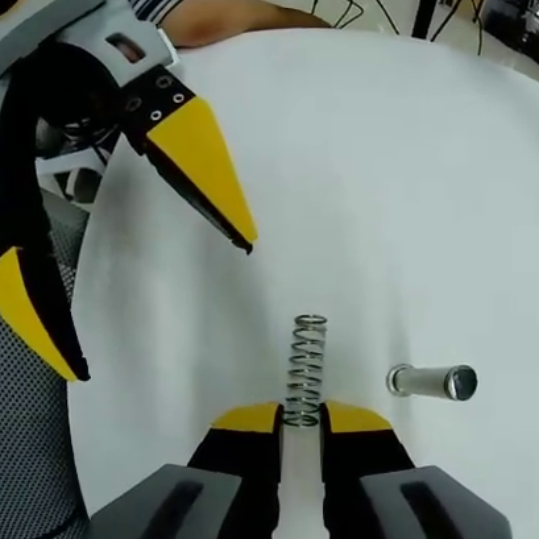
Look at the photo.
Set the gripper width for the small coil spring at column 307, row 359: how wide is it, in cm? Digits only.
1.5
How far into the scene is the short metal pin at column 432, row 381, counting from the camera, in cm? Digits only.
8.2
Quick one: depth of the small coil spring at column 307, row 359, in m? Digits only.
0.123
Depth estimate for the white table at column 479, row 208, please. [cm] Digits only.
15.5
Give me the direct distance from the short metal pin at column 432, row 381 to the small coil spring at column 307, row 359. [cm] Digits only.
5.8
